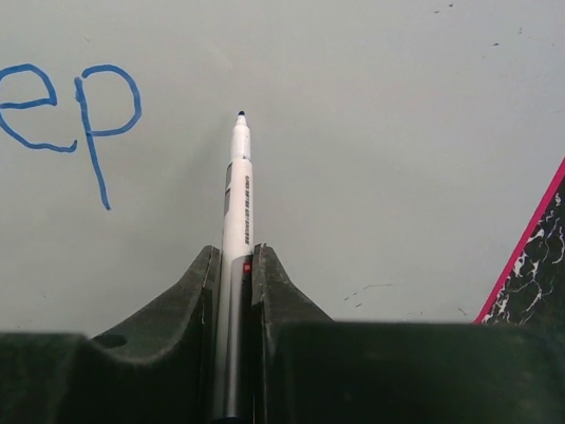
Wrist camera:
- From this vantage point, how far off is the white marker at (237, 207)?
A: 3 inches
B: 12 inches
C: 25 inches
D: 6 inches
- D
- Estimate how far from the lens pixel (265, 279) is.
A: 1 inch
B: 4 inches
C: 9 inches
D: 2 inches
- B
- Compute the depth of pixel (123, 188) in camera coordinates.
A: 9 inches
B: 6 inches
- A
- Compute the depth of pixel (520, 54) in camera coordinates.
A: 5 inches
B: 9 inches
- B
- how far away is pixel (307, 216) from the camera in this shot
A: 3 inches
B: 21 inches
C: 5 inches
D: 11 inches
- D
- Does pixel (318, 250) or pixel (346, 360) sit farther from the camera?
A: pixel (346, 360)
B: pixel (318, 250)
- B
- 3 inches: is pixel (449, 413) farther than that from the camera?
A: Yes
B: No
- B
